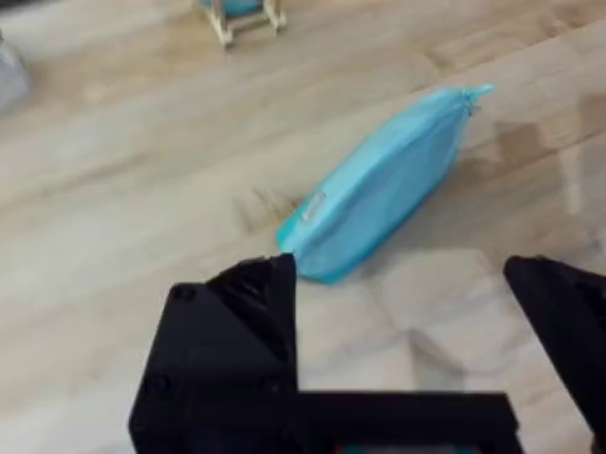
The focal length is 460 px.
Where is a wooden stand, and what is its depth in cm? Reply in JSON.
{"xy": [270, 18], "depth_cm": 55.4}
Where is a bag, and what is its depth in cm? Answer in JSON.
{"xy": [378, 187], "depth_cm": 39.2}
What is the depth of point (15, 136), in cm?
50.9
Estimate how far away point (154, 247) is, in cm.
45.9
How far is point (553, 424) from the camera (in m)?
0.40
